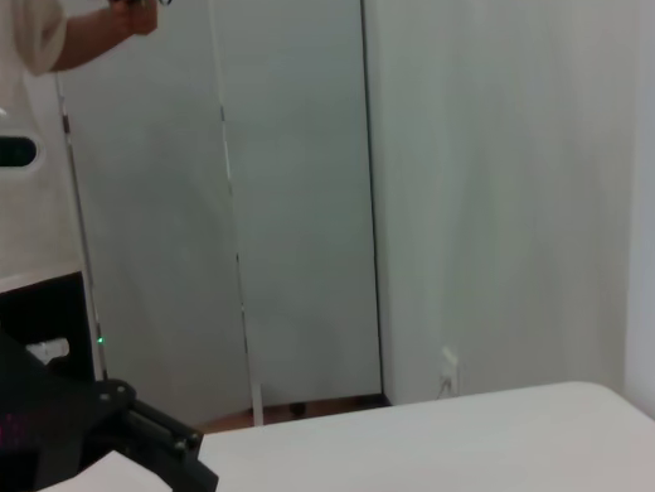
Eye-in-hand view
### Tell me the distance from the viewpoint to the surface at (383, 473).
roughly 593 millimetres

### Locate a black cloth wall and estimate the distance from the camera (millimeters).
There isn't a black cloth wall in this view.

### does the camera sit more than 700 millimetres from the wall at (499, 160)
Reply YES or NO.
YES

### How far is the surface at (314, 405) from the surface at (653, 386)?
roughly 1378 millimetres

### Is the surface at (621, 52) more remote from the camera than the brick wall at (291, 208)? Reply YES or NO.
No brick wall in view, so I can't say.

